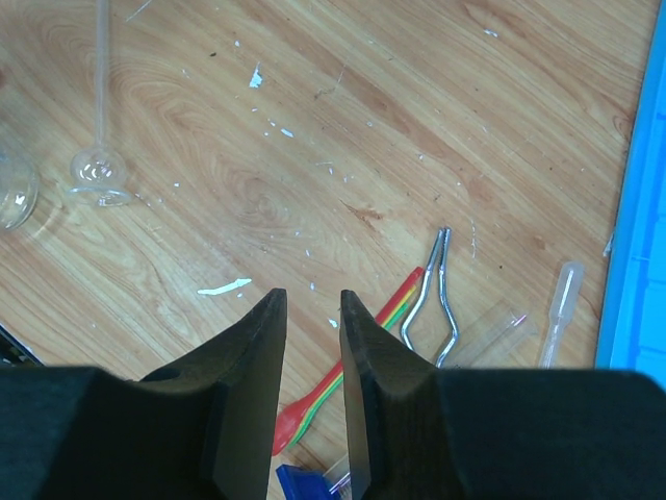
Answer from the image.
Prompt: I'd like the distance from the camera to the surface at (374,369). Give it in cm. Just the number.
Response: 7.7

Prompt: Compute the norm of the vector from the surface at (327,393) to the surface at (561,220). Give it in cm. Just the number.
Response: 18.5

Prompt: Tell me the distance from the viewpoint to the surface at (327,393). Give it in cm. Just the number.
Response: 24.6

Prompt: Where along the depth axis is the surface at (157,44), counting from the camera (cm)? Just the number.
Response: 26.8

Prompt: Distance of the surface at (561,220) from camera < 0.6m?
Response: yep

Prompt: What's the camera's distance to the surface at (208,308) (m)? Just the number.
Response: 0.254

